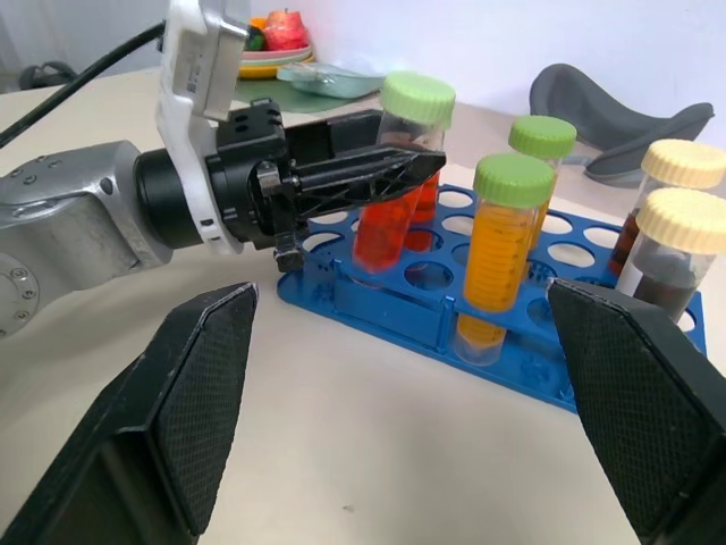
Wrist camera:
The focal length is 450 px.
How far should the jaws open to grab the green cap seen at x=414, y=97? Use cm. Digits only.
2.6
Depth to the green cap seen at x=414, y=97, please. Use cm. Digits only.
23.3
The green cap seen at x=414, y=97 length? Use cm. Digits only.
4.0
